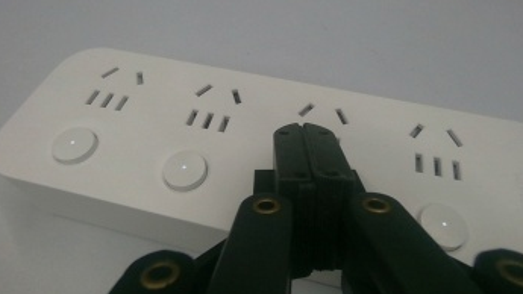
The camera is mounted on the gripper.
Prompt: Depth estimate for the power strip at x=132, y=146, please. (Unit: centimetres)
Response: 12

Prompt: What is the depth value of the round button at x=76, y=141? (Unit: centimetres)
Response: 12

